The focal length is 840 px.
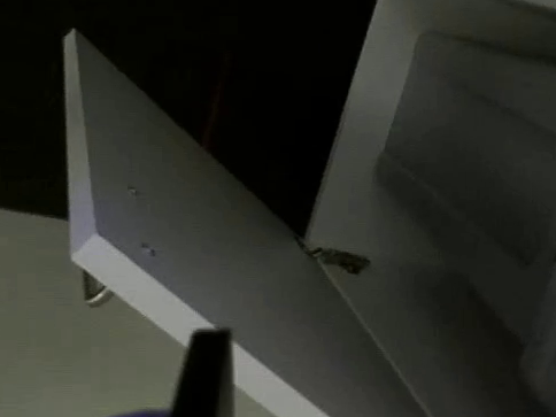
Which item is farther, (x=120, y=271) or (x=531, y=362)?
(x=531, y=362)

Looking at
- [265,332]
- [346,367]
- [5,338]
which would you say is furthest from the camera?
[5,338]

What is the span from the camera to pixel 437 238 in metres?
1.025

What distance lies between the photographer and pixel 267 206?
1.420m

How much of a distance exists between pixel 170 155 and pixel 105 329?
0.696ft

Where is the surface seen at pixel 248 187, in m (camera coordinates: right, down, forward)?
(-0.048, -0.033, 1.406)

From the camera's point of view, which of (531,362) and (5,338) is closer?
(531,362)

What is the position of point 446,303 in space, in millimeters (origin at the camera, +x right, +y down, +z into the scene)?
(244, 139, 1212)

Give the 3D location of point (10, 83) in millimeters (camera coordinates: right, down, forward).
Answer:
(-393, -183, 1269)

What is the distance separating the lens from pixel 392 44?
1.245 m

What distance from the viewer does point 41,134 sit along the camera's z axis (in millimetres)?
1306

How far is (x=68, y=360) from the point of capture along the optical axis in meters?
0.851

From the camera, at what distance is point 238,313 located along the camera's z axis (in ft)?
1.711

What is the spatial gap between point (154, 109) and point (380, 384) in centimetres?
58.5

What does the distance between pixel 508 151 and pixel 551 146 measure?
8.9cm

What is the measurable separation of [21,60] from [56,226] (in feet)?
0.816

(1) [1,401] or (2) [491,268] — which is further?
(2) [491,268]

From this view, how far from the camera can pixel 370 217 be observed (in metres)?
1.315

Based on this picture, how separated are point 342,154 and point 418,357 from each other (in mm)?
408

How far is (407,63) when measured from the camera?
1.254 metres

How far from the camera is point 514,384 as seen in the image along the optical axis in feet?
3.150

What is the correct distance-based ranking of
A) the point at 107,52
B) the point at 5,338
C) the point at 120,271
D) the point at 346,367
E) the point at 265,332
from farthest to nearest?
the point at 107,52
the point at 5,338
the point at 346,367
the point at 265,332
the point at 120,271

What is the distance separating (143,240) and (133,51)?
2.828 ft
